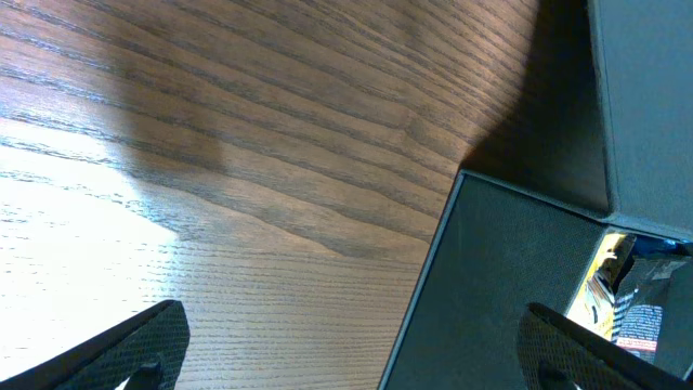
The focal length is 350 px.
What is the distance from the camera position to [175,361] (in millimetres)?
91

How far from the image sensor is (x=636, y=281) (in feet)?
0.762

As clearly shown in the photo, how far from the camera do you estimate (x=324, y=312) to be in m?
0.193

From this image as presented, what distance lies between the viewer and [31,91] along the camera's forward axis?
0.368 ft

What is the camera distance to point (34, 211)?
0.122 meters

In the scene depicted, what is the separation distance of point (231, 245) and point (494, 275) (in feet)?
0.414

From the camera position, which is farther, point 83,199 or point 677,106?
point 677,106

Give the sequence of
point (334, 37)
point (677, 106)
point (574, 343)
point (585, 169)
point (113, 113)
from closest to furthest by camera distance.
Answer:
point (574, 343), point (113, 113), point (334, 37), point (677, 106), point (585, 169)

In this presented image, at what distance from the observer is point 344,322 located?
20.2 cm

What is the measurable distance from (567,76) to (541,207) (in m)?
0.110

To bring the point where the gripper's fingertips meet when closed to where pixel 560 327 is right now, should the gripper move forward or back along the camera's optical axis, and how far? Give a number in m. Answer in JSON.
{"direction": "back", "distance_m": 0.018}

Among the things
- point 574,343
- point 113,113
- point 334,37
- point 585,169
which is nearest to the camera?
point 574,343

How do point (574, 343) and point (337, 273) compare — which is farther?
point (337, 273)

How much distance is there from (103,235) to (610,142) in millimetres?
201

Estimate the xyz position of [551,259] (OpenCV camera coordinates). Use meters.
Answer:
(0.085, 0.027, 0.150)

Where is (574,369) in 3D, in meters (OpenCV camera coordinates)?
(0.045, 0.036, 0.072)

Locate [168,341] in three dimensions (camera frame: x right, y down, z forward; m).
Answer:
(-0.046, 0.036, 0.087)

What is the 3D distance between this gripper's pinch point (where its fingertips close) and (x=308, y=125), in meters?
0.091

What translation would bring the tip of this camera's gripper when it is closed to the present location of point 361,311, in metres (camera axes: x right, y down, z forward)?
(0.005, 0.033, 0.110)

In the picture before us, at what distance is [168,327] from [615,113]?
0.177m

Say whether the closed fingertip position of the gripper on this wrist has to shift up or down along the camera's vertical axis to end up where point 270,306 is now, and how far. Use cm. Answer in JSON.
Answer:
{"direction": "down", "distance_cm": 2.1}

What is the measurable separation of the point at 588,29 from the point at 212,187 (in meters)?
0.232

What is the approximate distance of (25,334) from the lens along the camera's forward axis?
0.134 m

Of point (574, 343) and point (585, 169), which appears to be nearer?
point (574, 343)

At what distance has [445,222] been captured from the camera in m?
0.205

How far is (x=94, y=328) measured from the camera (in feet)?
0.473

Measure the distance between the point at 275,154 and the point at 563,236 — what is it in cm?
12.7
